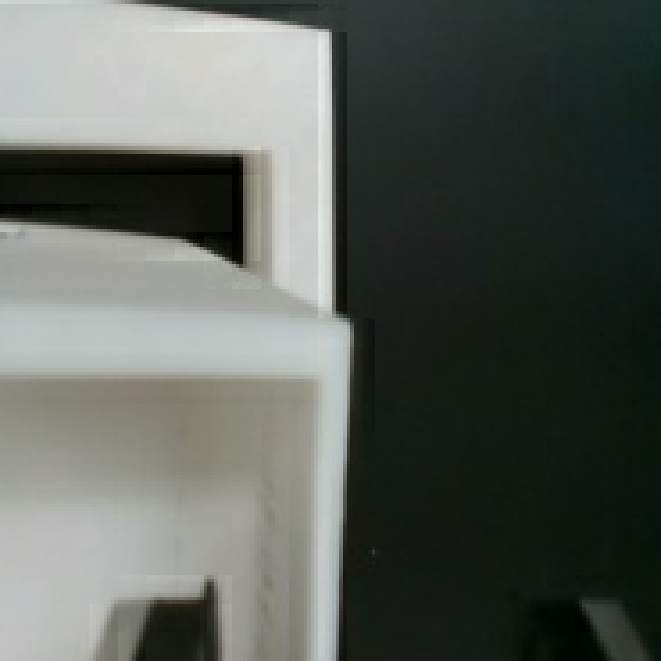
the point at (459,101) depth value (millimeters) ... 224
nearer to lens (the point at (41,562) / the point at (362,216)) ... point at (41,562)
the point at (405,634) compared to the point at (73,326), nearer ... point at (73,326)
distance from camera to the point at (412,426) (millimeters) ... 226
